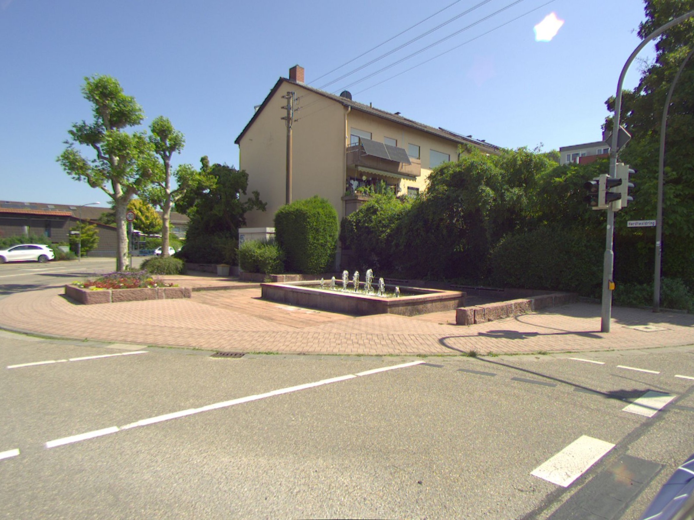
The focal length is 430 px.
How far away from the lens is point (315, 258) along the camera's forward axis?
64.7 feet

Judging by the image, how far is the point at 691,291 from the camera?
11917 millimetres

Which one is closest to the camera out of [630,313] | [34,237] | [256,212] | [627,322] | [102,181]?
[627,322]

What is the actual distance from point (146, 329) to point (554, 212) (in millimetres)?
12826

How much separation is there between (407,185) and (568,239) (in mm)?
16258

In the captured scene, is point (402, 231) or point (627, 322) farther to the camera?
point (402, 231)

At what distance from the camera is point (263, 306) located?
500 inches

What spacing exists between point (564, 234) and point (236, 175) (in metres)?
19.4

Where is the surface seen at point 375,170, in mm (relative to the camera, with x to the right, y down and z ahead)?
(1638, -4950, 24561)

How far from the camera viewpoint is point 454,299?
1271 centimetres

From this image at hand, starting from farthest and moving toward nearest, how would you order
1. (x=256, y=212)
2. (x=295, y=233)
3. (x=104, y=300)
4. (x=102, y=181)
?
(x=256, y=212), (x=295, y=233), (x=102, y=181), (x=104, y=300)

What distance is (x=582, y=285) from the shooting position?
13150 mm

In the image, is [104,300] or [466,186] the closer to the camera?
[104,300]

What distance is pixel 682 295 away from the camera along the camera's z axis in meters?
11.9

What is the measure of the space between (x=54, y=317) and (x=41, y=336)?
184 centimetres

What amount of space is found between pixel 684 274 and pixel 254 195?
23.0m

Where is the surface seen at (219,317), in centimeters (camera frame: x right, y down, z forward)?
(-284, 123, 959)

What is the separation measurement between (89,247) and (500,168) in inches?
1879

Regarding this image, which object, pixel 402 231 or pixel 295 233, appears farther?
pixel 295 233

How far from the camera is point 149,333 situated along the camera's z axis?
26.1 feet

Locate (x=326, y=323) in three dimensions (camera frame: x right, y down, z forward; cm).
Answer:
(-42, 126, 897)

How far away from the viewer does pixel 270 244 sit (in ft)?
68.4

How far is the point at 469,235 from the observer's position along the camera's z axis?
56.9ft
